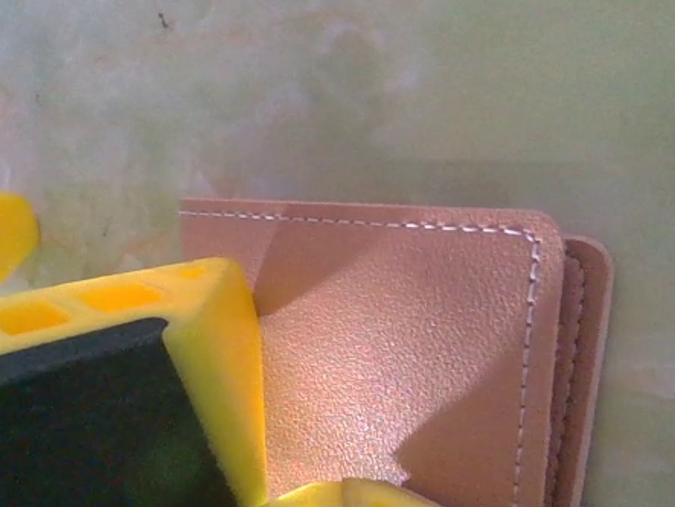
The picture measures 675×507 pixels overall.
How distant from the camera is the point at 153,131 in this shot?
13.6 centimetres

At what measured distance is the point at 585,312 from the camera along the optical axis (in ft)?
0.283

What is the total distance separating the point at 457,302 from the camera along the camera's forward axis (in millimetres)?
90

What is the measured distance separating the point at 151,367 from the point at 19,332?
17 mm

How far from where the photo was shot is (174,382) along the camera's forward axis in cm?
6.8

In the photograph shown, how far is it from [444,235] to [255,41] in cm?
5.7

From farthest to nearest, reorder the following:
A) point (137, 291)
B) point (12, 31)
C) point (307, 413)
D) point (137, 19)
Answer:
point (12, 31) → point (137, 19) → point (307, 413) → point (137, 291)

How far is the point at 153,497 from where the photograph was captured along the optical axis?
0.067 m

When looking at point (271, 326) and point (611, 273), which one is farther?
point (271, 326)

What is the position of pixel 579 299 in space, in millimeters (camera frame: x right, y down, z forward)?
(35, 7, 86)

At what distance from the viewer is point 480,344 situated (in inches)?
3.51

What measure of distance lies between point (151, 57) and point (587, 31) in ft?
0.303

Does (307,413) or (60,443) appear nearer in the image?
(60,443)

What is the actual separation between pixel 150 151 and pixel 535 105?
0.087 metres

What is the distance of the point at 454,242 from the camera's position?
0.090 meters

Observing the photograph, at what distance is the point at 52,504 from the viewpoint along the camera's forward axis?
0.190 feet

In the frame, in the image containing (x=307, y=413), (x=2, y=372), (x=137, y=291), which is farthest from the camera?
(x=307, y=413)

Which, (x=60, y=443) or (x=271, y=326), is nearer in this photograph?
(x=60, y=443)

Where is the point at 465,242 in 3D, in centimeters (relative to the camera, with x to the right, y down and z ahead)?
(1.9, -0.2, 8.9)

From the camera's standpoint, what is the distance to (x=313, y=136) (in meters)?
0.112

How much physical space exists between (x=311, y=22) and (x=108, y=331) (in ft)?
0.229

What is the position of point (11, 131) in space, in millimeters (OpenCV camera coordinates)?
(-94, -35, 170)
